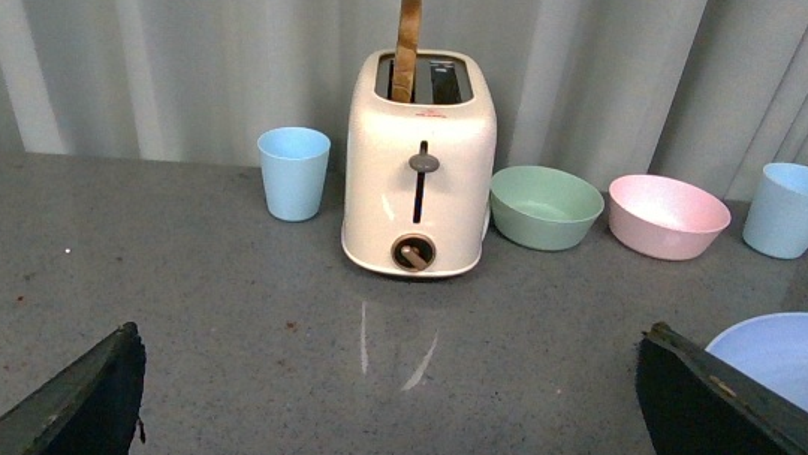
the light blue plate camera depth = 42 cm
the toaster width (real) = 12 cm
